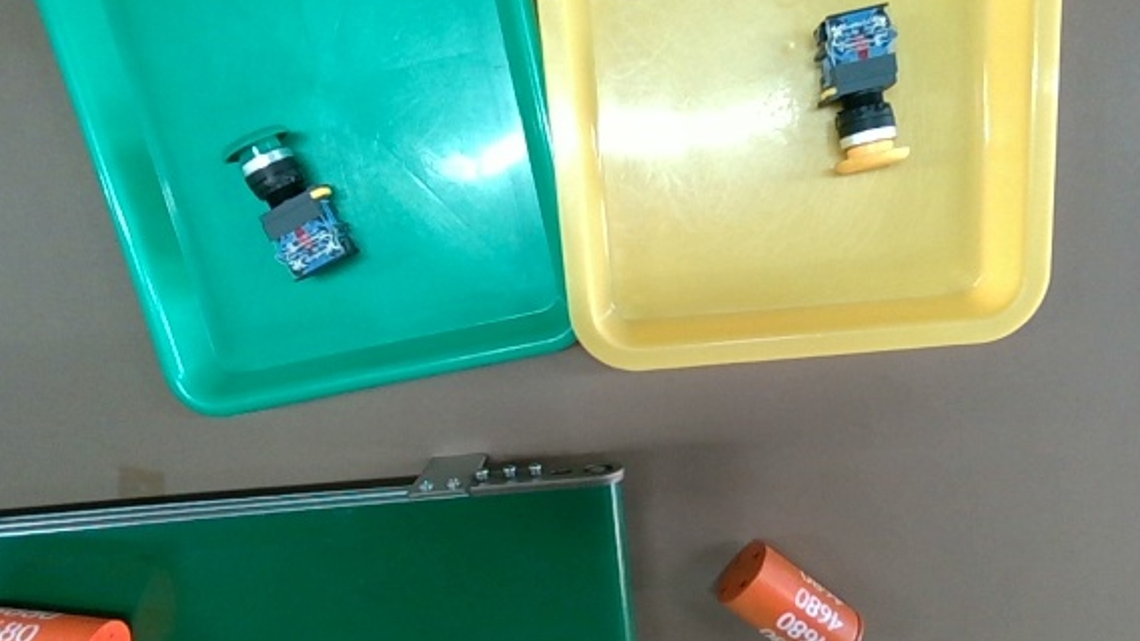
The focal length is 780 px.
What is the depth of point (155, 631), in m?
0.433
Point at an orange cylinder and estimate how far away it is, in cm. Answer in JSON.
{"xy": [760, 585], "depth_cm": 45.5}
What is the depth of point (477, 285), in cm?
45.3
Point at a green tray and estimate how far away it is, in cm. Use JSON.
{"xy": [367, 33], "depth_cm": 42.2}
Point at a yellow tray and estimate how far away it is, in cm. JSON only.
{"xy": [720, 243], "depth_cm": 44.6}
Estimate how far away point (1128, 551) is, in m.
0.486
